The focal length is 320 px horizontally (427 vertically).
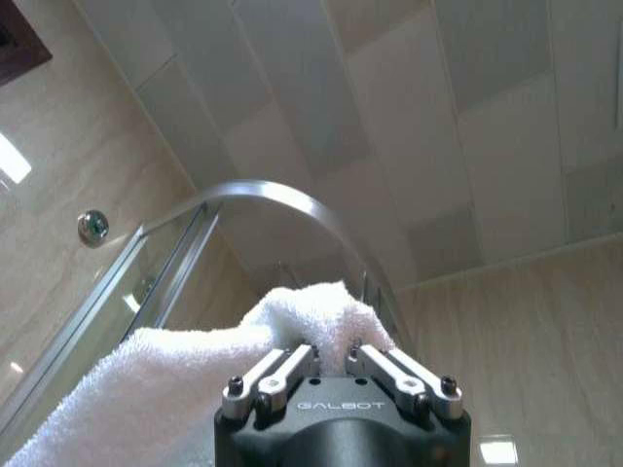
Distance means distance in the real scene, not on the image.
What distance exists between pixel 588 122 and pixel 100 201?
1.815 meters

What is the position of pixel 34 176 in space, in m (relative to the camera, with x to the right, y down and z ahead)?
(-0.940, -0.159, 1.068)

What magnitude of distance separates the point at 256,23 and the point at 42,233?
3.017ft

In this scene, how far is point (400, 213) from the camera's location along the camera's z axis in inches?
56.96

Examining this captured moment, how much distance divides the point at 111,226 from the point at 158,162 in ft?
1.147

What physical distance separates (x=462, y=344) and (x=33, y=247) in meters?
1.584

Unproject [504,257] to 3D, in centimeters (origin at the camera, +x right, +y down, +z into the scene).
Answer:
(85.9, 6.1, 142.6)

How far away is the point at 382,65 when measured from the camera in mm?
1170

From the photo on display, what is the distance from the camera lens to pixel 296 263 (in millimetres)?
1702

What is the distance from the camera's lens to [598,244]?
50.77 inches

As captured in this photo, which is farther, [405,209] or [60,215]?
[405,209]

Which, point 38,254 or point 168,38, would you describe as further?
point 168,38

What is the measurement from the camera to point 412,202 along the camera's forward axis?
4.619ft

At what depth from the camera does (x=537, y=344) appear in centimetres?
118.1

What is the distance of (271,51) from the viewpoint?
48.81 inches

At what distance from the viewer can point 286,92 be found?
130.3 cm

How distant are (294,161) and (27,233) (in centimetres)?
96.7

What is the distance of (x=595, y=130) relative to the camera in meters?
1.118

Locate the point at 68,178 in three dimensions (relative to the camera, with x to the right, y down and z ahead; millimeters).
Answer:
(-897, -167, 1159)

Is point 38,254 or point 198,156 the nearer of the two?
point 38,254

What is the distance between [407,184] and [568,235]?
681 millimetres
